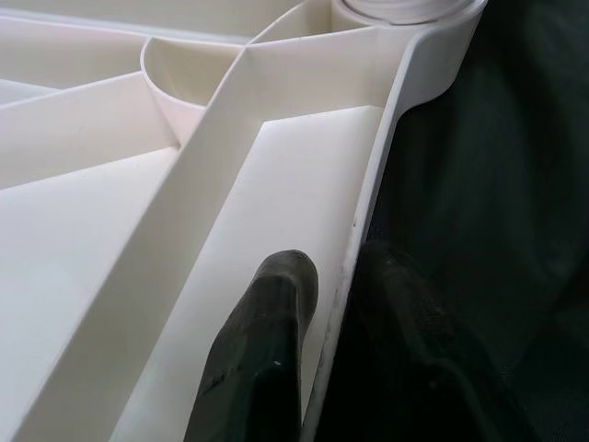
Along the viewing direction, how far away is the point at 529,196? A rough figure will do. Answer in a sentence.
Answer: Judging by eye, the point at 529,196 is 14 cm from the camera.
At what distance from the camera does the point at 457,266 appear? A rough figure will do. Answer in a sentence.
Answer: The point at 457,266 sits 13 cm from the camera.
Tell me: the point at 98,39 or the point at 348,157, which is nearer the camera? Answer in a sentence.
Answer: Weighing the point at 98,39 against the point at 348,157 for camera distance, the nearer is the point at 348,157.
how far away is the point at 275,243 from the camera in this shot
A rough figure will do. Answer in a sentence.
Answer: Judging by eye, the point at 275,243 is 15 cm from the camera.
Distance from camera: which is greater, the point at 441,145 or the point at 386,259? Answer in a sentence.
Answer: Comparing the point at 441,145 with the point at 386,259, the object at greater depth is the point at 441,145.
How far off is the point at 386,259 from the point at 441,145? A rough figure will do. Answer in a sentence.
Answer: Taking depth into account, the point at 441,145 and the point at 386,259 are 10 cm apart.
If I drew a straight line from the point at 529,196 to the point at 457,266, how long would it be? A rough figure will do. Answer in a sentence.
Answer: The segment joining the point at 529,196 and the point at 457,266 has a length of 4 cm.
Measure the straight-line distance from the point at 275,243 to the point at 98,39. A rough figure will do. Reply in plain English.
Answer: Straight-line distance, the point at 275,243 to the point at 98,39: 16 cm.
